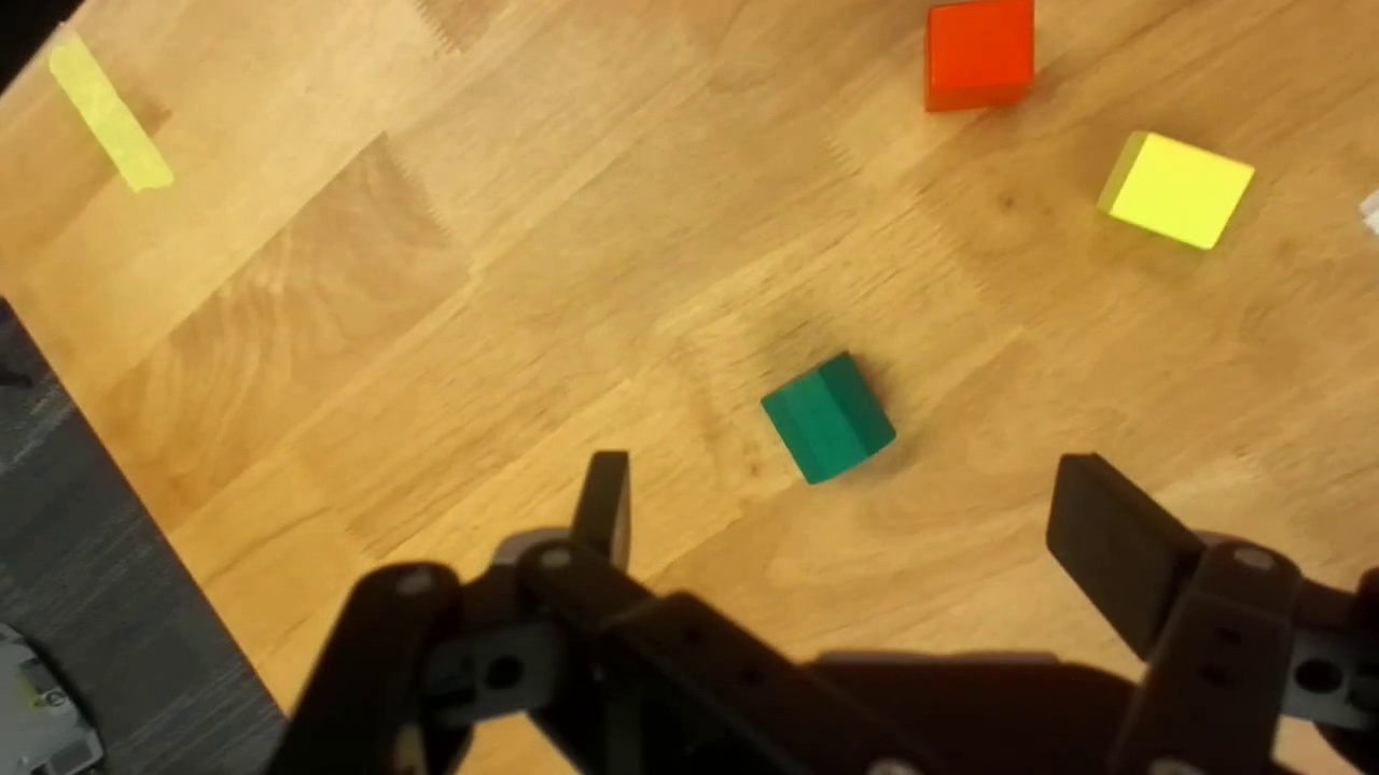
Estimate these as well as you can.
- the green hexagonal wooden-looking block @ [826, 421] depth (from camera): 11 in
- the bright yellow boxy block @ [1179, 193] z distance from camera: 10 in
